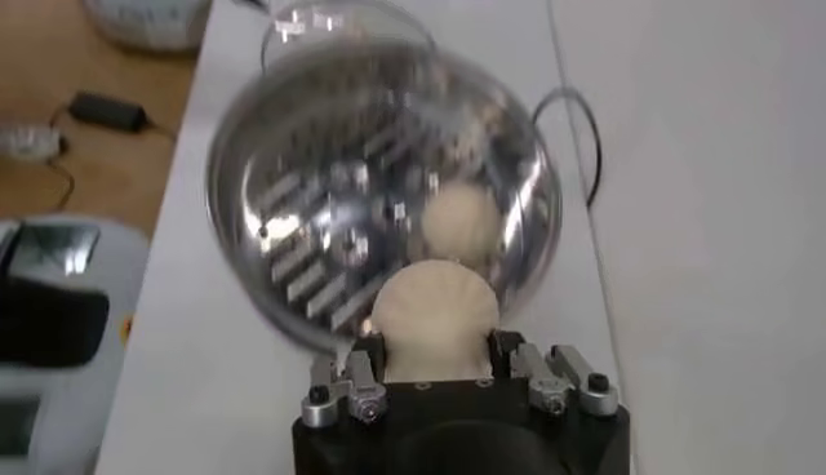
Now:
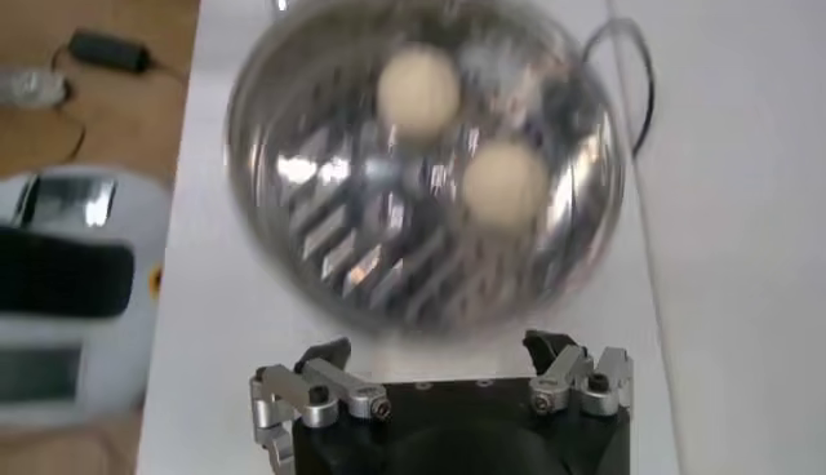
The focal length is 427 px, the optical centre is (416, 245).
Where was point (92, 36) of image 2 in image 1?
[92, 98]
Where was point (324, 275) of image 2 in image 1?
[290, 300]
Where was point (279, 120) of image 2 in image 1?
[258, 161]
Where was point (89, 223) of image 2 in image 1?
[68, 271]
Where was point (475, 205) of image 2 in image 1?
[433, 239]
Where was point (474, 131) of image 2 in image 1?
[433, 175]
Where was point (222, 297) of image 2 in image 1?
[193, 330]
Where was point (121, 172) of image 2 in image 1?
[106, 222]
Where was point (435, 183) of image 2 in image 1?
[397, 219]
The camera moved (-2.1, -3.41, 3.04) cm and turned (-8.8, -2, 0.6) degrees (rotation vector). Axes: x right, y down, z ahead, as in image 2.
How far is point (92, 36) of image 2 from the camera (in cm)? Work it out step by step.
In image 1: (92, 98)
Lens distortion: small
Corrected for the turn = (92, 98) rotated by (8.8, 2, -0.6) degrees = (93, 29)
Disparity in y = 29 − 36 = -7 px, too small to triangulate
Depth ≈ 127.4 cm
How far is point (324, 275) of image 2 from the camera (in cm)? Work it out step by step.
In image 1: (290, 300)
Lens distortion: small
Corrected for the turn = (290, 300) rotated by (8.8, 2, -0.6) degrees = (307, 235)
Disparity in y = 235 − 275 = -40 px
Pixels from centre = 235 − 245 = -10 px
Depth = (focal length × move down − pixels from centre × move ahead) ÷ disparity = (427 × (-3.41) − (-10) × 3.04) ÷ (-40) = (-1456.07 − (-30.4)) ÷ (-40) = -1425.67 ÷ (-40) = 35.6 cm
